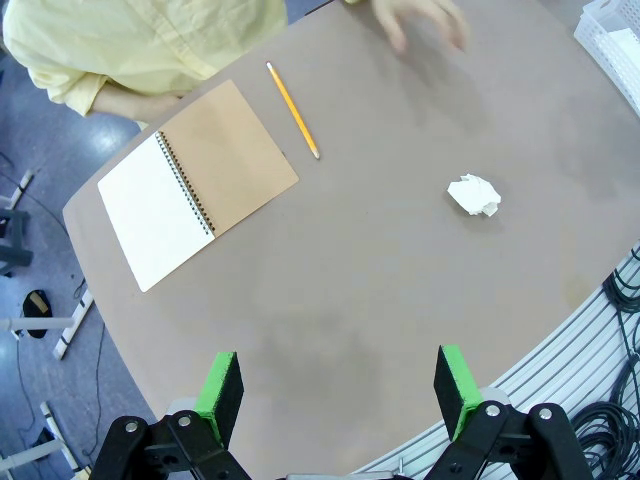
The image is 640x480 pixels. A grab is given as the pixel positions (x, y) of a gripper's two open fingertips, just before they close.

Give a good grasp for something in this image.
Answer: [[442, 209], [497, 188]]

